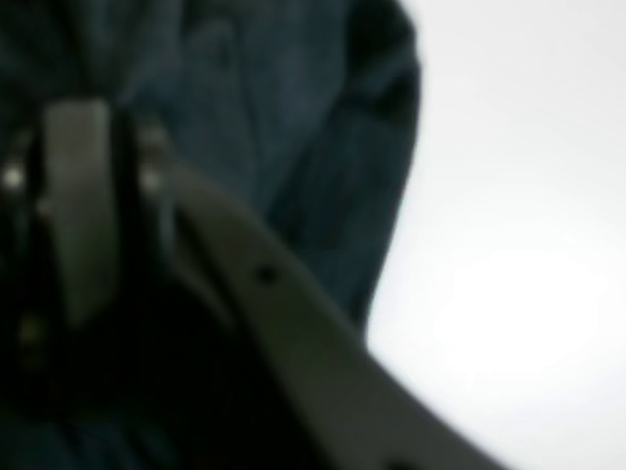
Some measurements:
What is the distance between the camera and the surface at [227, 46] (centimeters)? 16.2 centimeters.
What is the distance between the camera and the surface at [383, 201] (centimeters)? 17.8 centimeters.
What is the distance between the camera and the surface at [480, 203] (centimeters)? 21.3 centimeters.
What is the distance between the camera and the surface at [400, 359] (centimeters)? 19.7 centimeters.
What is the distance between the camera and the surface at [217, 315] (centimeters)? 8.2 centimeters.
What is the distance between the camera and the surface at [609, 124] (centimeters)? 23.4 centimeters.
